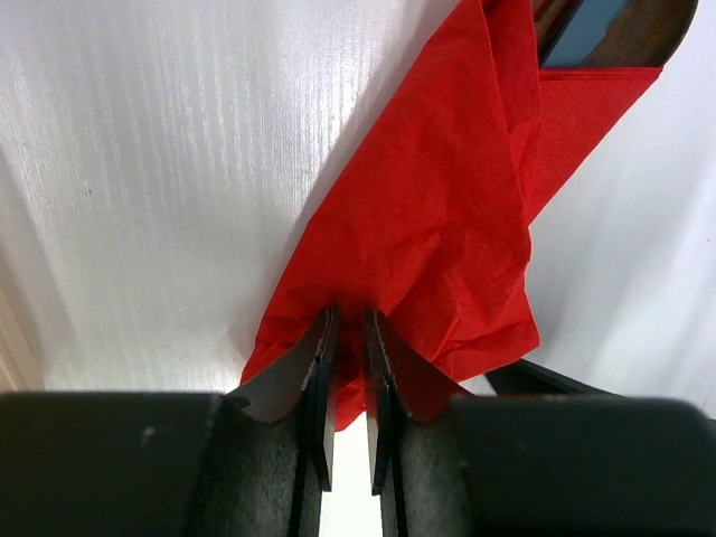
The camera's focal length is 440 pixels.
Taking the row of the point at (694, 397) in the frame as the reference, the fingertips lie above it.
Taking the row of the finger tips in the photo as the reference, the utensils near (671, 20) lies above it.
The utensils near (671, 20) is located 14.9 cm from the end effector's fingertips.
